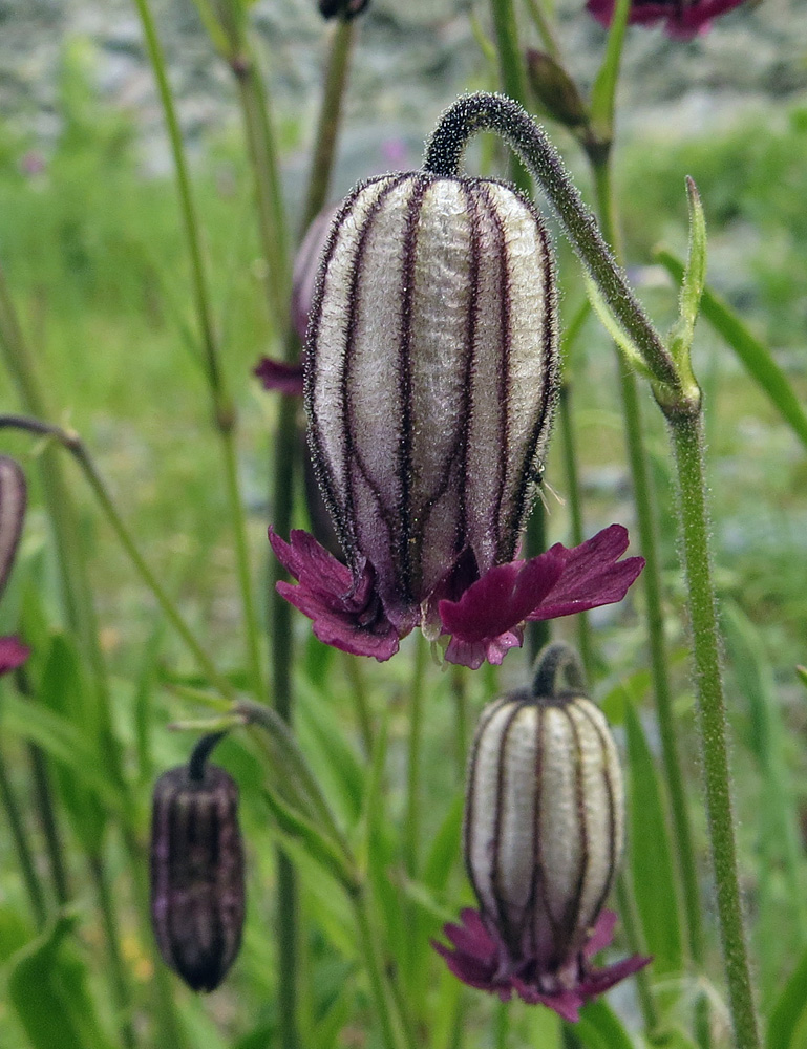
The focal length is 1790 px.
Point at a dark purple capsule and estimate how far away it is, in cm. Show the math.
Pixel: (197, 875)
Endpoints: (185, 766), (199, 988)
Apparent size = √((199 - 185)² + (988 - 766)²) = 222 px
Physical size ≈ 1.4 cm
Depth = focal length × physical size / apparent size = 1790 × 1.4 / 222 = 11.3 cm
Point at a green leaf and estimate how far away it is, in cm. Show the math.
Pixel: (652, 854)
Endpoints: (629, 703), (666, 973)
Apparent size = √((666 - 629)² + (973 - 703)²) = 273 px
Physical size ≈ 1.7 cm
Depth = focal length × physical size / apparent size = 1790 × 1.7 / 273 = 11.1 cm
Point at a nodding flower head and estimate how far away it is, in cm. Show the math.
Pixel: (438, 423)
Endpoints: (425, 171), (450, 658)
Apparent size = √((450 - 425)² + (658 - 171)²) = 488 px
Physical size ≈ 2.2 cm
Depth = focal length × physical size / apparent size = 1790 × 2.2 / 488 = 8.1 cm
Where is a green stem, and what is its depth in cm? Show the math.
Pixel: (654, 597)
Endpoints: (603, 156), (698, 962)
Apparent size = √((698 - 603)² + (962 - 156)²) = 812 px
Physical size ≈ 4.7 cm
Depth = focal length × physical size / apparent size = 1790 × 4.7 / 812 = 10.4 cm
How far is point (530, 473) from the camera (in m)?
0.08
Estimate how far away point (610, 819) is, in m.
0.10
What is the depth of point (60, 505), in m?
0.12
